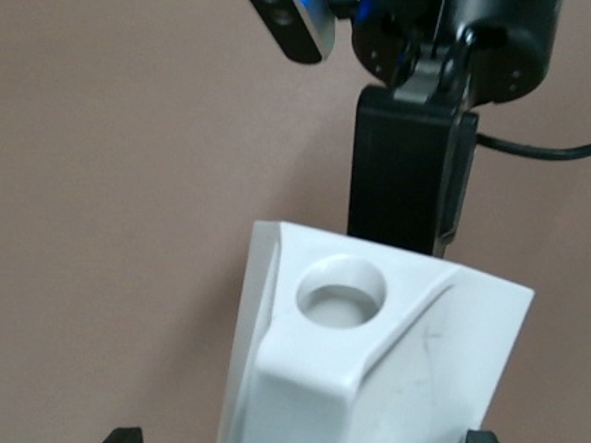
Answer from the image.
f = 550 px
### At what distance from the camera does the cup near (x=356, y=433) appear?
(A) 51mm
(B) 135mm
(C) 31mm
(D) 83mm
B

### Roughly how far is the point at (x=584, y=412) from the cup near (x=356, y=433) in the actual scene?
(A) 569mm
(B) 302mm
A

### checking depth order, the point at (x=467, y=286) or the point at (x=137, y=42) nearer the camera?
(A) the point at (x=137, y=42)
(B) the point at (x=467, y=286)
B

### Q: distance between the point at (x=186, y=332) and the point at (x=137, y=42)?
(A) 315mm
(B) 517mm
A

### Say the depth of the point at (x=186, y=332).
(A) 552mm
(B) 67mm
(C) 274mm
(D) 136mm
A

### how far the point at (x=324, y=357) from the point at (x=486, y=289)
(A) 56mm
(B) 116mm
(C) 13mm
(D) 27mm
A

